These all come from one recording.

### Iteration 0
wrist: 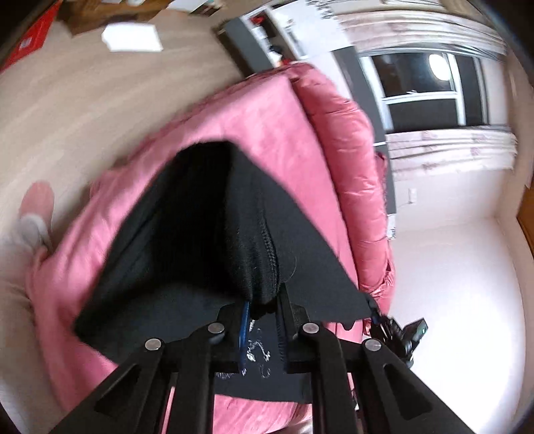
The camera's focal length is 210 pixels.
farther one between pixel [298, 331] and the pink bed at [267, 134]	the pink bed at [267, 134]

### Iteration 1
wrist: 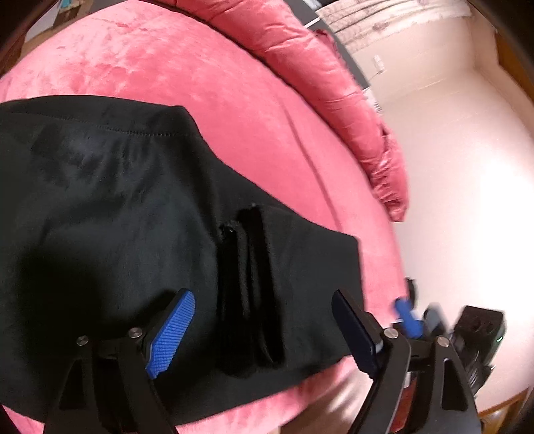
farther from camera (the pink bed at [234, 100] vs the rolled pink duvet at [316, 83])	the rolled pink duvet
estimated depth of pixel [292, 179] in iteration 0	41 centimetres
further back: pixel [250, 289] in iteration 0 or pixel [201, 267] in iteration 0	pixel [201, 267] in iteration 0
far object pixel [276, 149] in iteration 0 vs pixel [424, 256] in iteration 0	pixel [424, 256] in iteration 0
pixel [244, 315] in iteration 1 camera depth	14 centimetres
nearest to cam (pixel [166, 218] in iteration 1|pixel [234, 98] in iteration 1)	pixel [166, 218] in iteration 1
